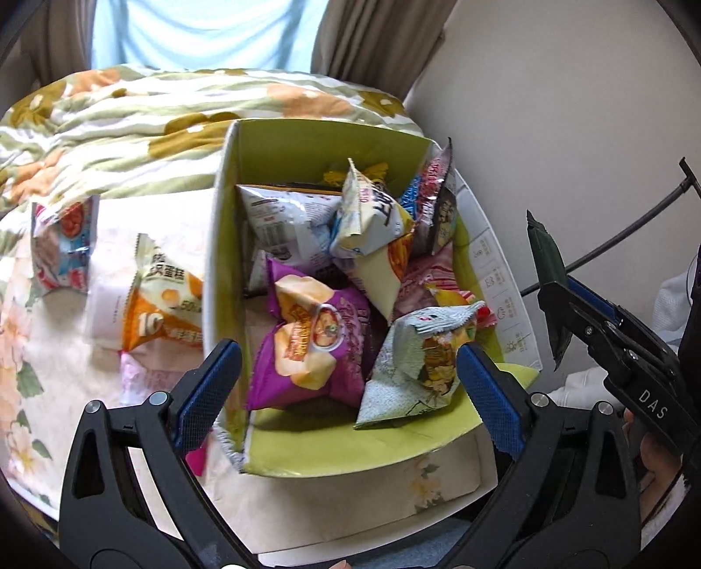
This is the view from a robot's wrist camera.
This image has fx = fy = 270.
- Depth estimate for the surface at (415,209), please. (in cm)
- 28.6 centimetres, roughly.
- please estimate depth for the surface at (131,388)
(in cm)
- It's 20.8 centimetres away.
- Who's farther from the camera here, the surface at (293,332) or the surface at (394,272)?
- Looks like the surface at (394,272).
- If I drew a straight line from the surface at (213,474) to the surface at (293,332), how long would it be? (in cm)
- Around 19.2 centimetres, point to point.
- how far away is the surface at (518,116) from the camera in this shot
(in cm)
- About 69.8 centimetres.
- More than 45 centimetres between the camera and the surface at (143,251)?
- no
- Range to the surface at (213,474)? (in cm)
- 19.8 centimetres.
